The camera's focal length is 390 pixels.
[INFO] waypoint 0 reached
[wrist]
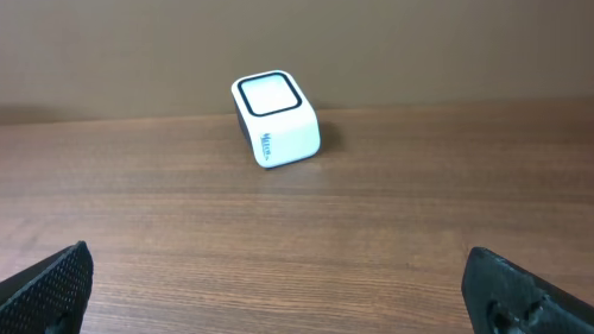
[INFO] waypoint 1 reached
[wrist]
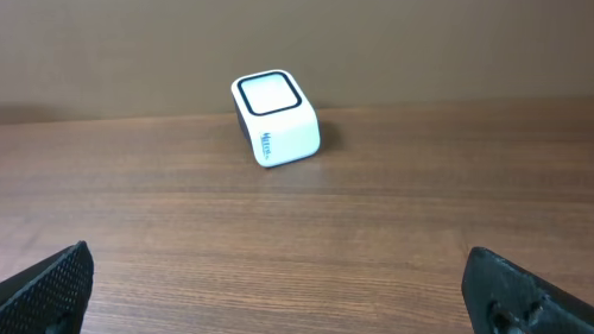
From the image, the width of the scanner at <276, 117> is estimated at 0.09m.
